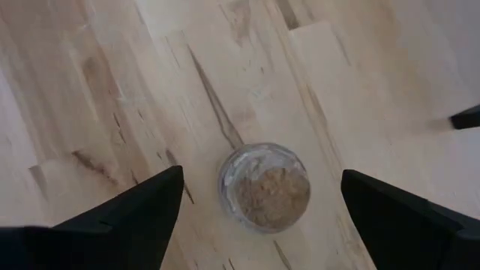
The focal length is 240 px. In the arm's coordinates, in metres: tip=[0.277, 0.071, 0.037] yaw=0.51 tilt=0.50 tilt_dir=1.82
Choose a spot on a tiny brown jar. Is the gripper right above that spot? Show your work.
Tiny brown jar: at (264, 187)
Spot straight below the gripper: (264, 178)
Offset right in the image ≈ -0.003 m
Offset up in the image ≈ -0.003 m
Image right, in the arm's axes = (cos(yaw), sin(yaw)) = (cos(0.51), sin(0.51)) = (0.873, 0.488)
Image up, in the arm's axes = (-sin(yaw), cos(yaw)) = (-0.488, 0.873)
Move = offset right * image right + offset up * image up = -0.003 * (0.873, 0.488) + (-0.003) * (-0.488, 0.873) = (-0.001, -0.004) m
Goal = tip + move = (0.277, 0.071) + (-0.001, -0.004) = (0.276, 0.067) m
Distance to move = sqrt((-0.001)^2 + (-0.004)^2) = 0.004 m
Lined up (within 0.02 m)? 0.004 < 0.02, so yes
